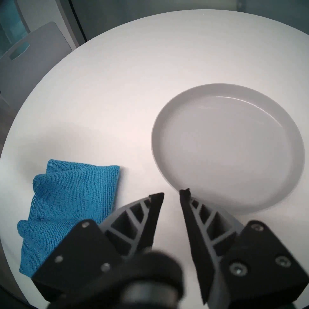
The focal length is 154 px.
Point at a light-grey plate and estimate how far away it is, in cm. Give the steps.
Pixel: (227, 145)
Edge pixels: (152, 128), (303, 166)
Apparent span = √((303 - 152)² + (166 - 128)²) = 156 px
Real span ≈ 18.6 cm
Depth = focal length · real span / apparent span = 154 · 18.6 / 156 = 18.4 cm
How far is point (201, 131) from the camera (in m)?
0.209
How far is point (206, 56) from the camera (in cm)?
30.3
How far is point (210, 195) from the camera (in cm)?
16.8
